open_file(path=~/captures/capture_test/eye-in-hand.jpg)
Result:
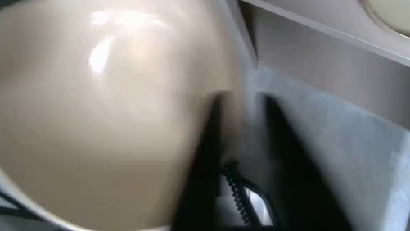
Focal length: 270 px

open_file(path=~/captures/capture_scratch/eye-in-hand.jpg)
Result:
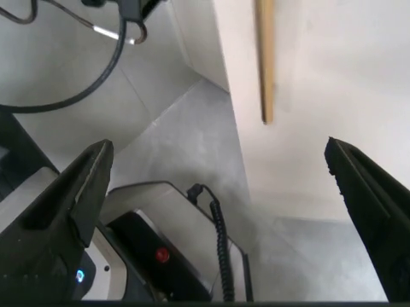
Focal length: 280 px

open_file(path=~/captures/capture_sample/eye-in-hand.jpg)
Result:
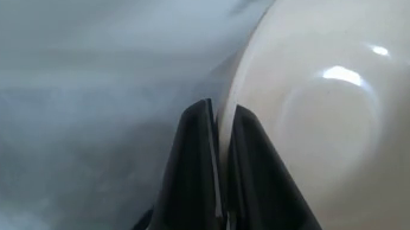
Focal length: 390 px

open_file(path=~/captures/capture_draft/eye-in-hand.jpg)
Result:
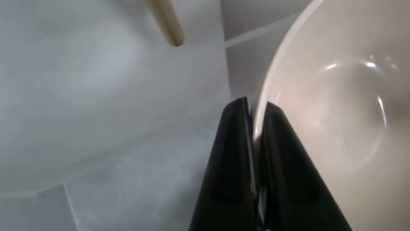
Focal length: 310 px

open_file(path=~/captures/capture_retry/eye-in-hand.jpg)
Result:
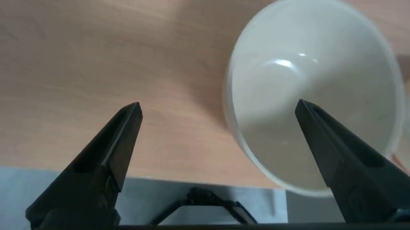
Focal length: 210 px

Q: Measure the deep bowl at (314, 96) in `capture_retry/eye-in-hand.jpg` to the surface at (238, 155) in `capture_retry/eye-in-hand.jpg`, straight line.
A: 91 millimetres
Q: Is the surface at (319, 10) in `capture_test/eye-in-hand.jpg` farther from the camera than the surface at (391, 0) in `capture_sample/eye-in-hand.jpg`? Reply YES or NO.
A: YES
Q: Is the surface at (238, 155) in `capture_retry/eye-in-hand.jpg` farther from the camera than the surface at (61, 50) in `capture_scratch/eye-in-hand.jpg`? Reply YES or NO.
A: NO
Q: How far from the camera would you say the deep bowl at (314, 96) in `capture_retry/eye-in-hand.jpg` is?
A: 194 millimetres
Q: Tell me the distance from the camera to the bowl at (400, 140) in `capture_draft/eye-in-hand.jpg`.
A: 154 millimetres
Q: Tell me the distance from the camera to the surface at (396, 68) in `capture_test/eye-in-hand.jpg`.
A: 446 millimetres
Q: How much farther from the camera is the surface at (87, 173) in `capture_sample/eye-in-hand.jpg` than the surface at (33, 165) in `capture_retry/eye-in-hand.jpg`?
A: 666 millimetres
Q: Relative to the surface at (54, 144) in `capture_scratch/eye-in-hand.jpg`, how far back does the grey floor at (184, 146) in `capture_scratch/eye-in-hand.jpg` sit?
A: 142 millimetres
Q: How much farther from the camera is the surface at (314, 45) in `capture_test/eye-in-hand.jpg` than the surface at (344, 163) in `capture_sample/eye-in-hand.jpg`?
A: 335 millimetres
